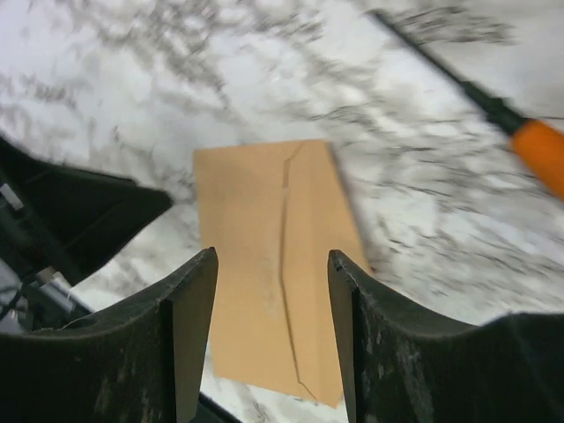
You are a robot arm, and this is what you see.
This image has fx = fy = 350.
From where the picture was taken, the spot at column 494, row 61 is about 8.2in away.
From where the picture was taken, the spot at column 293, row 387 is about 12.0in away.
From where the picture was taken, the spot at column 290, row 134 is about 10.7in away.
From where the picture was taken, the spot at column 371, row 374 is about 3.0in away.
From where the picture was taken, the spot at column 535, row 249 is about 8.5in away.
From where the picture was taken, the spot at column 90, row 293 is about 16.1in away.
